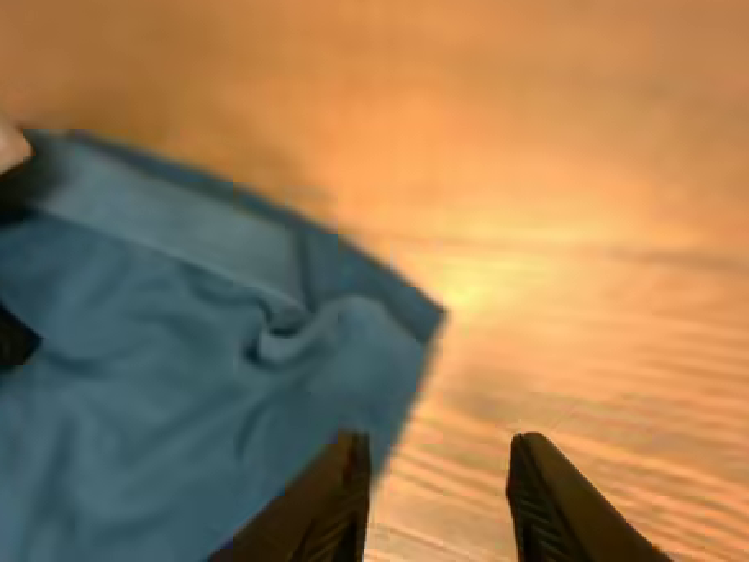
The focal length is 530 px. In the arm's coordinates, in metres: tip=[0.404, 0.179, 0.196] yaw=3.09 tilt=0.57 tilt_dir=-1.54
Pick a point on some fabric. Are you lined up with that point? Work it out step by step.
Fabric: at (236, 338)
Spot straight below the gripper: (457, 377)
Gap right in the picture ≈ -0.129 m
Gap up in the picture ≈ 0.020 m
Picture right, in the arm's axes = (cos(yaw), sin(yaw)) = (cos(3.09), sin(3.09)) = (-0.999, 0.052)
Picture up, in the arm's axes = (-sin(yaw), cos(yaw)) = (-0.052, -0.999)
Move = gap right × picture right + gap up × picture up = -0.129 × (-0.999, 0.052) + 0.020 × (-0.052, -0.999) = (0.128, -0.027) m
Target = tip + move = (0.404, 0.179) + (0.128, -0.027) = (0.532, 0.152) m
Distance to move = √(0.128² + (-0.027)²) = 0.131 m
Lined up (within 0.02 m)? 0.131 ≥ 0.02, so no
